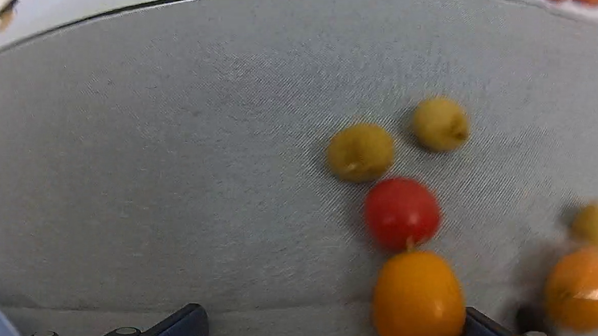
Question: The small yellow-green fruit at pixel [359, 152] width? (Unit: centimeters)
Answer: For the small yellow-green fruit at pixel [359, 152], the width is 2.9 cm.

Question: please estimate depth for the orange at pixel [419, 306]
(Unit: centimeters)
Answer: The orange at pixel [419, 306] is at a depth of 12.5 cm.

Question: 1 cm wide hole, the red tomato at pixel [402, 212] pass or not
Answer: No.

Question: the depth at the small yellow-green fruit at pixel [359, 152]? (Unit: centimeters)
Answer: The camera sees the small yellow-green fruit at pixel [359, 152] at a depth of 15.6 cm.

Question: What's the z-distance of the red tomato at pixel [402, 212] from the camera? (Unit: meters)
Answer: The camera is separated from the red tomato at pixel [402, 212] by 0.144 m.

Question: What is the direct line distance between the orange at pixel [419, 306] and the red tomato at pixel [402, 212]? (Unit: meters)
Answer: Measured point to point, the orange at pixel [419, 306] and the red tomato at pixel [402, 212] are 0.038 m apart.

